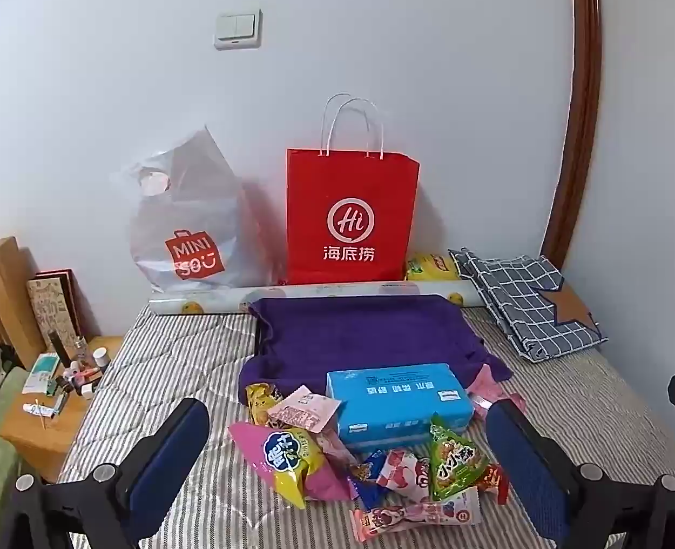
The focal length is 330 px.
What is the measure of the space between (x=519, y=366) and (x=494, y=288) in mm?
166

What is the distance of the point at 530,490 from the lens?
6.4 centimetres

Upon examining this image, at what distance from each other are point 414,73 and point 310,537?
750mm

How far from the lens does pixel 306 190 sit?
1.841ft

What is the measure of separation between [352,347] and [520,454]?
1.414ft

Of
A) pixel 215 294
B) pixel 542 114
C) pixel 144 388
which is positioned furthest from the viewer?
pixel 542 114

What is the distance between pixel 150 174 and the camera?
0.431 m

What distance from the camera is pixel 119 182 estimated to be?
18.12 inches

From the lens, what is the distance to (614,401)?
383mm

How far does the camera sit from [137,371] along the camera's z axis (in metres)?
0.416

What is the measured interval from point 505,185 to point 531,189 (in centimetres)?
8.8

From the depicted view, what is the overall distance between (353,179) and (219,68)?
34.8 cm

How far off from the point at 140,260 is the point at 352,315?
406 millimetres

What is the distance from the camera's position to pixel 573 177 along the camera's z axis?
26.24 inches

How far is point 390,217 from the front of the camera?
59.5 cm

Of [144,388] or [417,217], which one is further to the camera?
[417,217]

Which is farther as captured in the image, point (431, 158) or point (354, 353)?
point (431, 158)

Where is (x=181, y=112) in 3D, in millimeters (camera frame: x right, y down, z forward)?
(-305, -324, 547)

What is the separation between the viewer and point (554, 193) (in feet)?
2.377

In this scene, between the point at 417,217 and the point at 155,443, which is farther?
the point at 417,217

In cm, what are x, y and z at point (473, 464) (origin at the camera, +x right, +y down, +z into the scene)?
(13.2, 18.2, 26.3)

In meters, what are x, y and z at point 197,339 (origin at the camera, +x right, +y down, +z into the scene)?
(-0.228, 0.102, 0.499)

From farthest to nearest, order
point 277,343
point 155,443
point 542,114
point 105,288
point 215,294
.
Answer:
point 105,288 > point 542,114 > point 215,294 > point 277,343 > point 155,443
